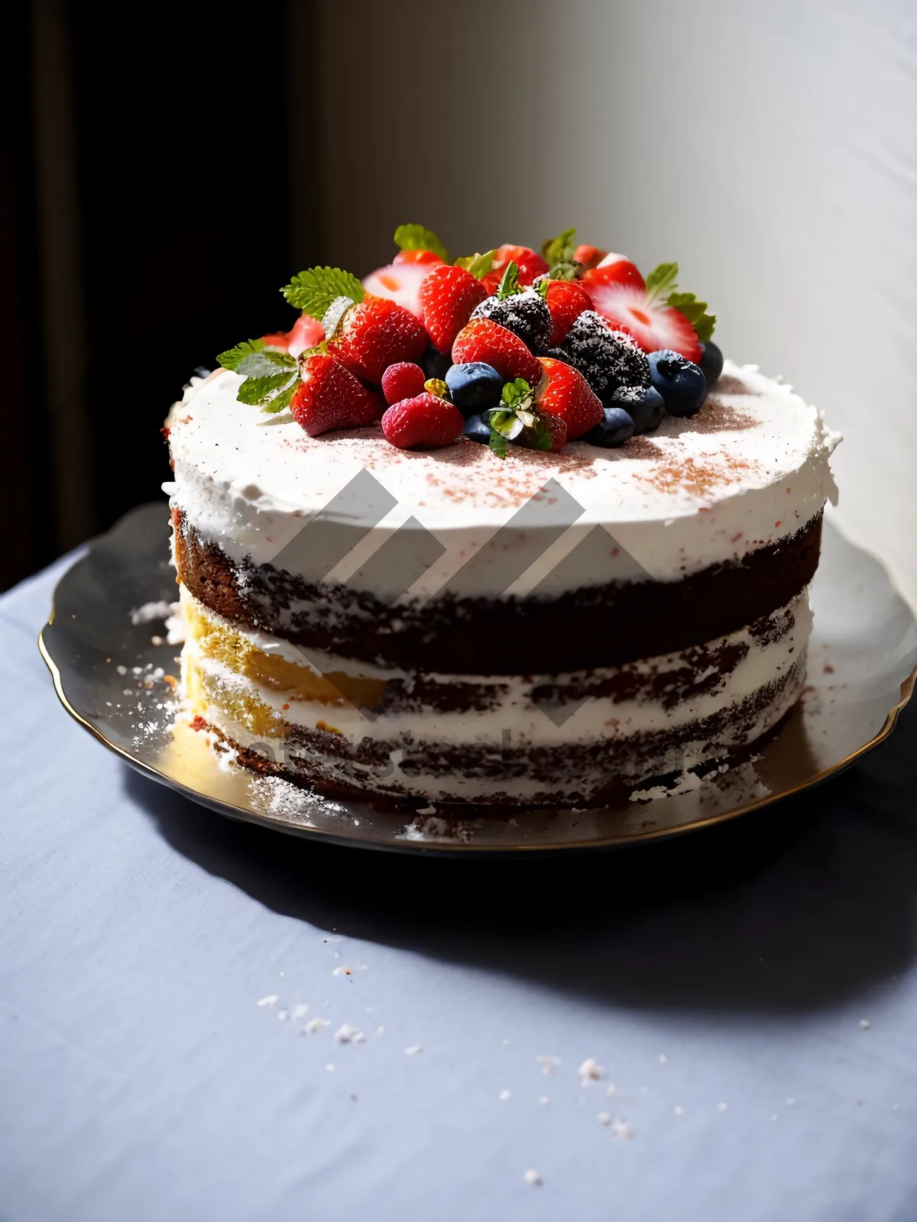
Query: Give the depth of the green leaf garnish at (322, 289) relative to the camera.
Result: 51.9 cm
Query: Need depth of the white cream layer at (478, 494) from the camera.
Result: 46.0 cm
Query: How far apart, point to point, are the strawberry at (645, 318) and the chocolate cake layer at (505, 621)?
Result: 13.1 cm
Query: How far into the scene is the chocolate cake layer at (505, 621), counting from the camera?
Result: 45.5 cm
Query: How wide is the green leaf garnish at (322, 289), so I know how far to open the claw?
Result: 1.4 cm
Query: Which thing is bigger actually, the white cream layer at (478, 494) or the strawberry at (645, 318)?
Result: the white cream layer
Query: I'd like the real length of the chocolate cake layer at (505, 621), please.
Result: 15.2 cm
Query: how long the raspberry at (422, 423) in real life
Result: 2.1 cm
